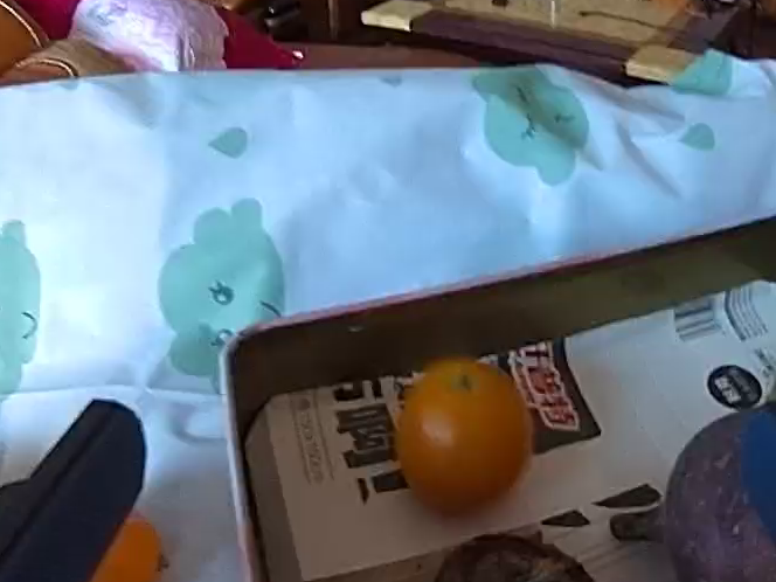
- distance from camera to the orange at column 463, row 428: 16 cm
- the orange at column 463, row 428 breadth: 3 cm
